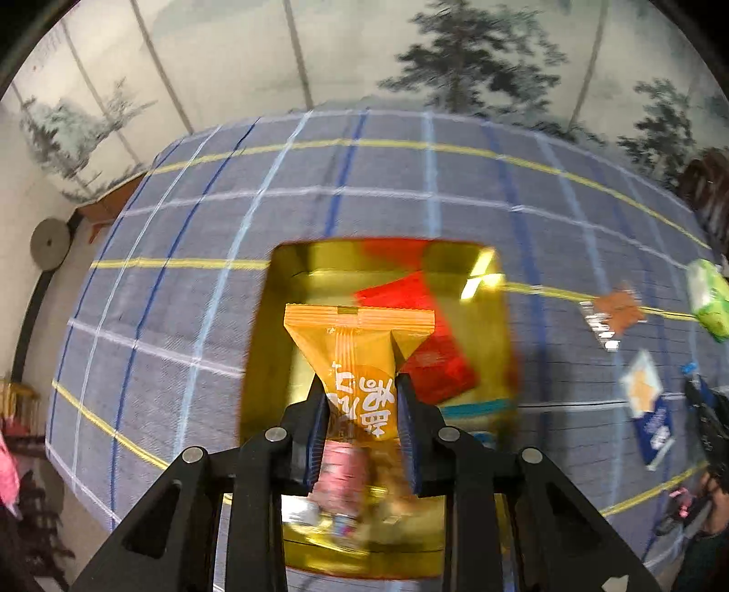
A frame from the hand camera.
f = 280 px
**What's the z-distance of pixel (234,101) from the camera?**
About 727 mm.

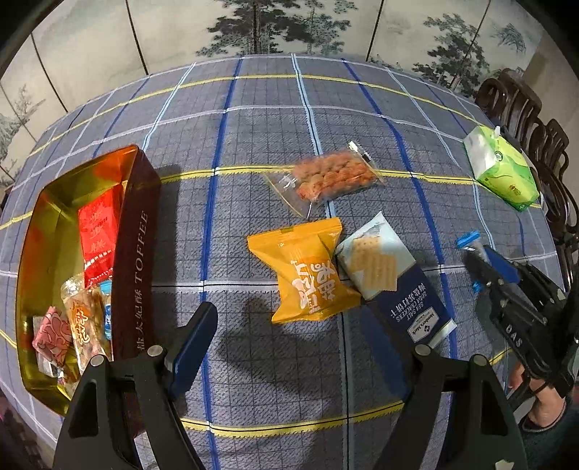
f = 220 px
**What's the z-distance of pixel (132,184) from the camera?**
About 137 mm.

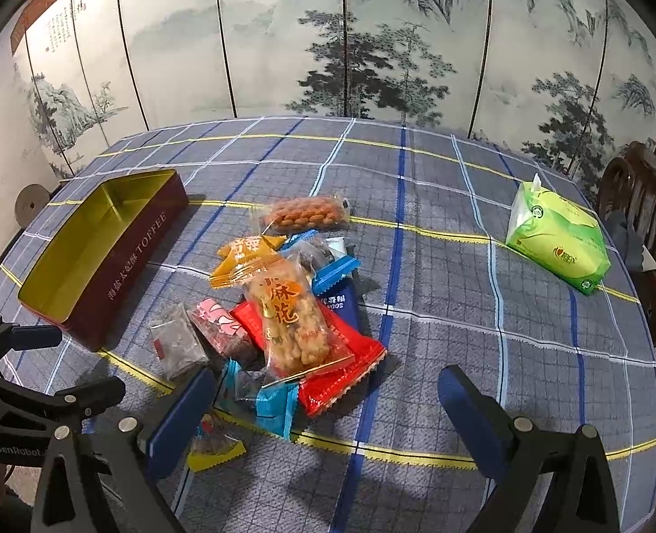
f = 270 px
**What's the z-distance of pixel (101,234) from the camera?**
About 300 mm.

